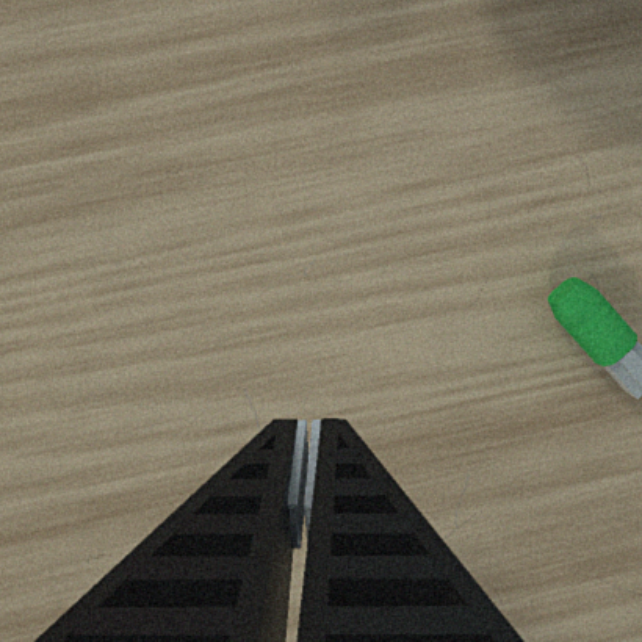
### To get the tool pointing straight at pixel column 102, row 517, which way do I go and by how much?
Left by 2.7 inches, down by 2.6 inches.

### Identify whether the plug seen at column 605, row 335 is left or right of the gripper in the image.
Right.

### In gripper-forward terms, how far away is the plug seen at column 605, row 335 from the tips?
Roughly 2.2 inches.

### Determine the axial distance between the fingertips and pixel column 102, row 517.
Roughly 1.4 inches.

